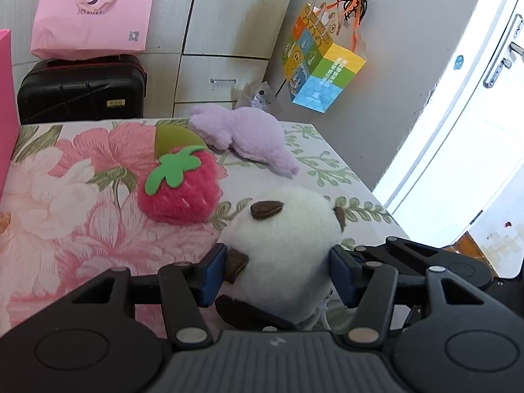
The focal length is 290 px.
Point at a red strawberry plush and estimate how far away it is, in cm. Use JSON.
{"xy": [182, 188], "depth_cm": 19.5}
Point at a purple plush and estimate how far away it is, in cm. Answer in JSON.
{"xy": [249, 133], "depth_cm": 28.4}
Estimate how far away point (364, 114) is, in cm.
69.7
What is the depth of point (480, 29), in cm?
43.5
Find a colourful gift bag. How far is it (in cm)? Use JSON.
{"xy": [324, 66], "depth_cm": 65.1}
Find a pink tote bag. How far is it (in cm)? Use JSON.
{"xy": [94, 11], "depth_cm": 52.1}
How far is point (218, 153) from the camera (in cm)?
29.1
